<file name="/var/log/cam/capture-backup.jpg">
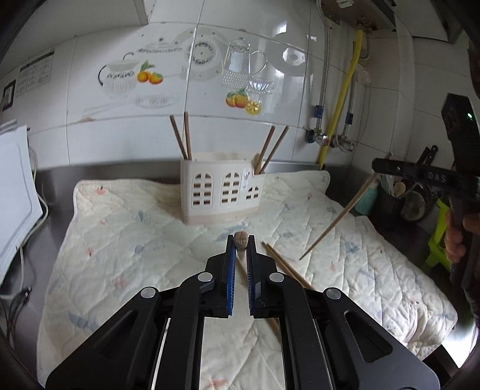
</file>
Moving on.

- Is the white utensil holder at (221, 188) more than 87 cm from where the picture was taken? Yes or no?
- No.
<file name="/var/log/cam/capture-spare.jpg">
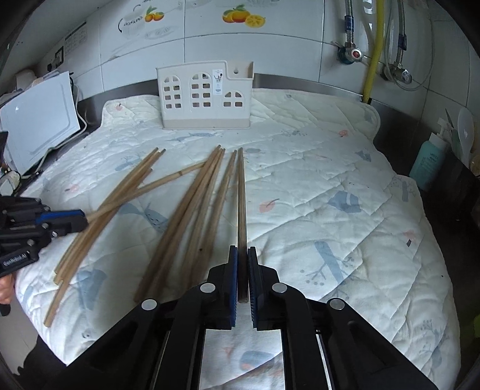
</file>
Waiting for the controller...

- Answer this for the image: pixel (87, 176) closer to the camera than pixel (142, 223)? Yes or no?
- No.
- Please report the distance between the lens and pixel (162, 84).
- The scene depth at pixel (162, 84) is 31.1 cm.
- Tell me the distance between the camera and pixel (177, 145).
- From the viewpoint of this photo, pixel (177, 145) is 30.3 cm away.
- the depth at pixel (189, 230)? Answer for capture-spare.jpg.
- The image puts pixel (189, 230) at a depth of 16.3 cm.
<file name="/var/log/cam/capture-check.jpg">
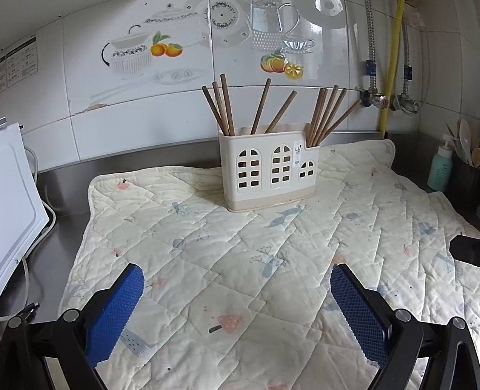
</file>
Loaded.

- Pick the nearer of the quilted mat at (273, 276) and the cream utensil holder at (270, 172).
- Looking at the quilted mat at (273, 276) and the cream utensil holder at (270, 172), the camera sits closer to the quilted mat.
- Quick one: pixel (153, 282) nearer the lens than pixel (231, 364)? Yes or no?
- No.
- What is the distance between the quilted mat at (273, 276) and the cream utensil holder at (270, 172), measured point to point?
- The quilted mat at (273, 276) and the cream utensil holder at (270, 172) are 19.5 cm apart.
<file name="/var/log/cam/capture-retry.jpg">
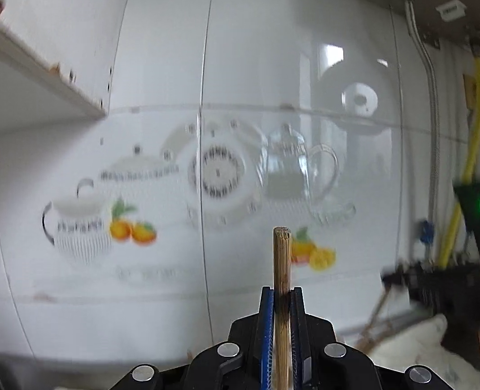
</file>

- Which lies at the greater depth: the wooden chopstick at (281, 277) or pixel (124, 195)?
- When the wooden chopstick at (281, 277) and pixel (124, 195) are compared by camera distance, the farther is pixel (124, 195).
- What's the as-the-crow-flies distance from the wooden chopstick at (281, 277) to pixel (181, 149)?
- Straight-line distance, the wooden chopstick at (281, 277) to pixel (181, 149): 26.0 cm.
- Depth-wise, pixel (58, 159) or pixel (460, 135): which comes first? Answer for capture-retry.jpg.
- Of pixel (58, 159) and pixel (460, 135), the one in front from the camera's view is pixel (58, 159).
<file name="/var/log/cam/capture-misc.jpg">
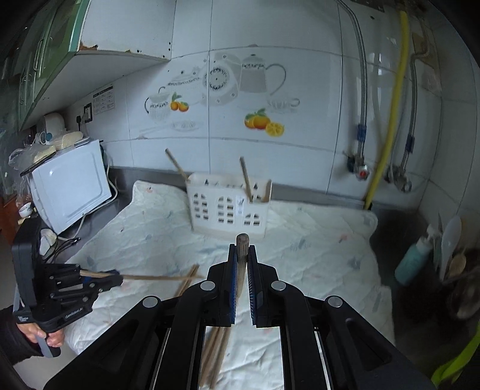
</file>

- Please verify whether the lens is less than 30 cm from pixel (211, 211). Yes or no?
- No.
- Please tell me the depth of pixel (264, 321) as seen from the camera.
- In this image, the depth of pixel (264, 321) is roughly 6.4 cm.
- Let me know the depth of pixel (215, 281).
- From the viewpoint of this photo, pixel (215, 281) is 8.2 cm away.
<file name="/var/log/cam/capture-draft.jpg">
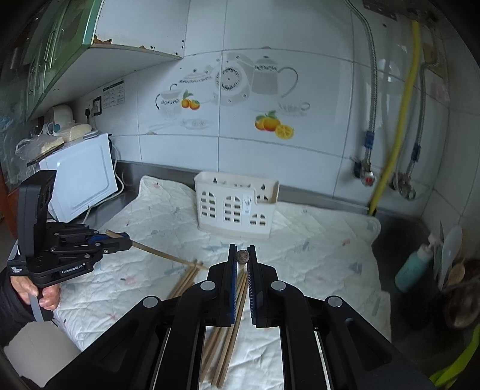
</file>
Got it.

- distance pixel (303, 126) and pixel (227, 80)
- In the real scene, pixel (303, 126) and pixel (227, 80) are separated by 22.7 cm, point to point.
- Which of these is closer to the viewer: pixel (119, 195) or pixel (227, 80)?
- Between pixel (119, 195) and pixel (227, 80), the one that comes first in depth is pixel (227, 80).
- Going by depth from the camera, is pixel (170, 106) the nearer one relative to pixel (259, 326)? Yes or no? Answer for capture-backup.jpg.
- No.
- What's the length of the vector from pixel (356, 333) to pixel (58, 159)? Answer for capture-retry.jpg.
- The vector from pixel (356, 333) to pixel (58, 159) has a length of 55.0 cm.
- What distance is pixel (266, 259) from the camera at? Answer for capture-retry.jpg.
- In camera coordinates, pixel (266, 259) has a depth of 38.1 cm.
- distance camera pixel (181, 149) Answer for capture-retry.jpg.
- Relative to the camera, pixel (181, 149) sits at a depth of 34.8 cm.
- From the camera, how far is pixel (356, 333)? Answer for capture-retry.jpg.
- Measured from the camera, pixel (356, 333) is 41.6 cm away.
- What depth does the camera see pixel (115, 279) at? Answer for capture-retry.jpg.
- The distance between the lens and pixel (115, 279) is 34.1 cm.
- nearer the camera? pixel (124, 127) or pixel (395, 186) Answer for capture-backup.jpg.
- For pixel (124, 127) versus pixel (395, 186), closer to the camera is pixel (124, 127).
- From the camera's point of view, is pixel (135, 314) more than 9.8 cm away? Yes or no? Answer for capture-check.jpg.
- Yes.
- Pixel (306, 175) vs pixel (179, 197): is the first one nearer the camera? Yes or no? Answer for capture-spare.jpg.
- No.
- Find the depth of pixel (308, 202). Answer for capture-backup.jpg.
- The estimated depth of pixel (308, 202) from the camera is 56.4 cm.
